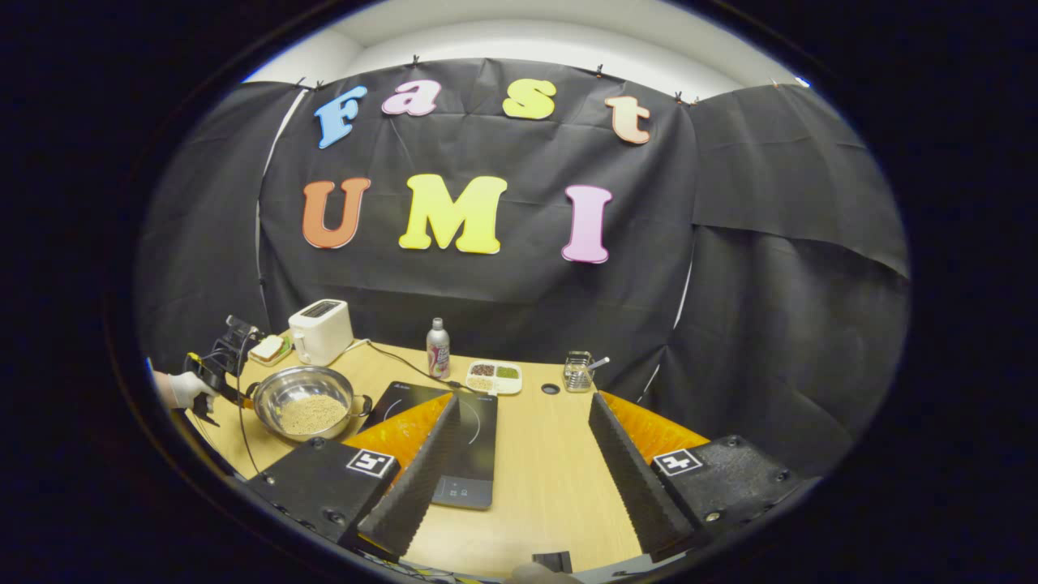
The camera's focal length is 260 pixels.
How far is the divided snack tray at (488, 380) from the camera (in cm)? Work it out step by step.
Actual span ≈ 15.8 cm
Opposite edges: (467, 375), (521, 379)
Apparent span = √((521 - 467)² + (379 - 375)²) = 54 px
Distance from the camera = focal length · actual span / apparent span = 260 · 15.8 / 54 = 76.1 cm
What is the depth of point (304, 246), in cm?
77.9
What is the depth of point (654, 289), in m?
0.889
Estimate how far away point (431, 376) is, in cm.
70.1
